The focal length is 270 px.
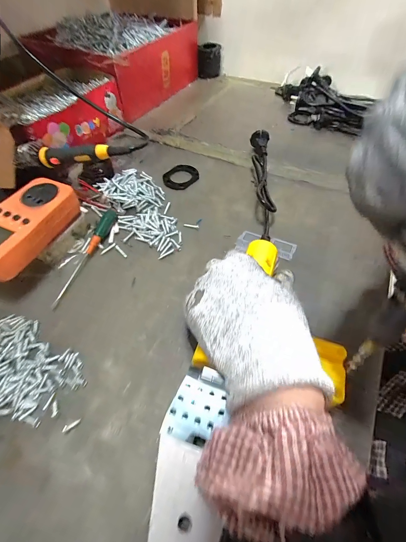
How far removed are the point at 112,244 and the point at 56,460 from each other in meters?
0.225

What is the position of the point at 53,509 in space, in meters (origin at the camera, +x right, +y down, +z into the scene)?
(-0.109, 0.173, 0.198)

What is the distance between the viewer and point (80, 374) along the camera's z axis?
9.86 inches

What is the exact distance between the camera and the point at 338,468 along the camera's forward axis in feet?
0.425

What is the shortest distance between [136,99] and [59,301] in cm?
45.3

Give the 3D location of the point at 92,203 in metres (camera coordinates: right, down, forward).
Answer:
(-0.161, -0.098, 0.389)

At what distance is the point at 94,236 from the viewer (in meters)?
0.341

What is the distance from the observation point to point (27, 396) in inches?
9.35

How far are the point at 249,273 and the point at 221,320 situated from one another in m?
0.044

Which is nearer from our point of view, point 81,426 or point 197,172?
point 81,426

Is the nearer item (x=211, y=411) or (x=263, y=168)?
(x=211, y=411)

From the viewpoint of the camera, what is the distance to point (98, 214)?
1.253 ft

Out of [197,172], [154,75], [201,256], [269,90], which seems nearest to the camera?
[201,256]

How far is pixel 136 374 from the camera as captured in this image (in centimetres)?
25.5

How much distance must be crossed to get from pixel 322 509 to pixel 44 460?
20.7cm

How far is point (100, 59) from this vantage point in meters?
0.470

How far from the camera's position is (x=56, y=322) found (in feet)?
0.927

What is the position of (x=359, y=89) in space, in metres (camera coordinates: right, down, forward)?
(0.432, -0.502, 0.742)

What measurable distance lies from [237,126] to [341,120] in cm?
19.4

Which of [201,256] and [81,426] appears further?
[201,256]

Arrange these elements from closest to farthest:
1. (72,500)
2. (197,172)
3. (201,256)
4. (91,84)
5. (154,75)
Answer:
(72,500), (201,256), (197,172), (91,84), (154,75)

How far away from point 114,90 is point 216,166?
241 mm

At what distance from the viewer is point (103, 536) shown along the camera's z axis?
191 millimetres
